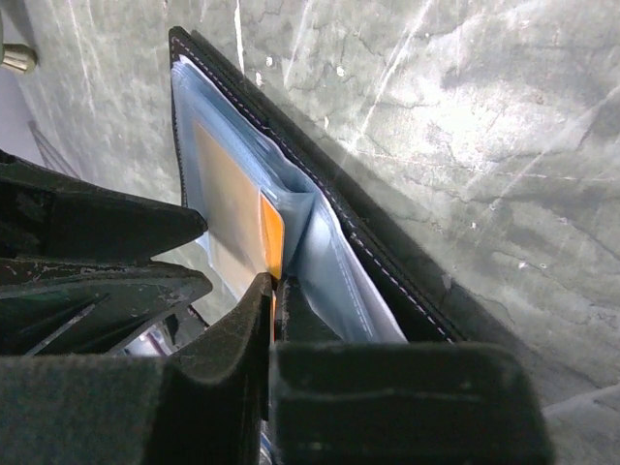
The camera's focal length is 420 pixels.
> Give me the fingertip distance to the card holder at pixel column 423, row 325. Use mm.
58 mm.
